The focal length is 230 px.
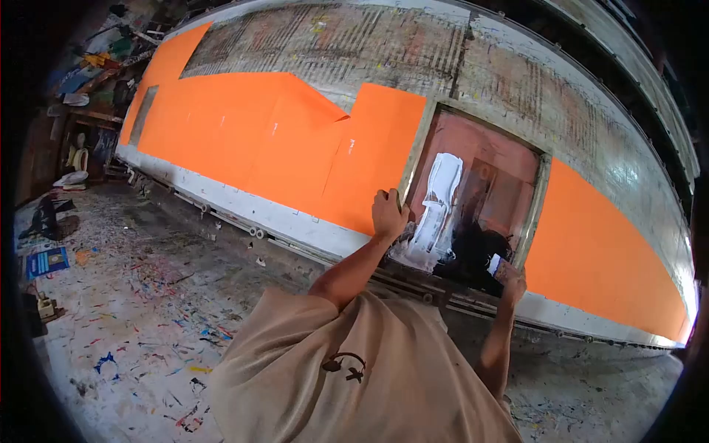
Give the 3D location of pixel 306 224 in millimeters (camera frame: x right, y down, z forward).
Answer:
(-176, -10, 704)

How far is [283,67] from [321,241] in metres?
0.687

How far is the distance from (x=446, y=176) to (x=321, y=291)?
486 millimetres

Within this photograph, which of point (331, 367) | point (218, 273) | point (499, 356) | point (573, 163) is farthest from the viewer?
point (218, 273)

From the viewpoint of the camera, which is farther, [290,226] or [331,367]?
[290,226]

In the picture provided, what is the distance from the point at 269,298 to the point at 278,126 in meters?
0.613

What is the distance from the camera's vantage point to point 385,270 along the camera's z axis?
0.670m

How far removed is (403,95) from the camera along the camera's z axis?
63.4 cm

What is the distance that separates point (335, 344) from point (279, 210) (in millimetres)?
568

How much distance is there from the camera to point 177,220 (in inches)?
57.67

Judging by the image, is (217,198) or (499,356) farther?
(217,198)

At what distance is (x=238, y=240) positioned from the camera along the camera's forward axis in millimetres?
1509

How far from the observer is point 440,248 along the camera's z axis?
2.150ft

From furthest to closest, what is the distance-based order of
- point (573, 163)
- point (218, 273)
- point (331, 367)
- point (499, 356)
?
point (218, 273)
point (573, 163)
point (499, 356)
point (331, 367)

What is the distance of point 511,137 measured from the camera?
0.568 m

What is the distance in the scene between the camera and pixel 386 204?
1.983ft

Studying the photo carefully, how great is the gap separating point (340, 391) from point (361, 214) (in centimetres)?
55.5

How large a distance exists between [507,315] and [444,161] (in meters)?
0.463

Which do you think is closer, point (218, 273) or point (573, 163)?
point (573, 163)

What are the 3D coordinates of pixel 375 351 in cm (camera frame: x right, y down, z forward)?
(1.6, 15.6, 25.6)

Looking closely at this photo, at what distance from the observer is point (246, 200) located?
2.407 ft

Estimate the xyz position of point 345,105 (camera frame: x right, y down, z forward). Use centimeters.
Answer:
(-5.3, -39.7, 66.0)

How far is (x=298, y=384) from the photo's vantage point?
0.528 ft
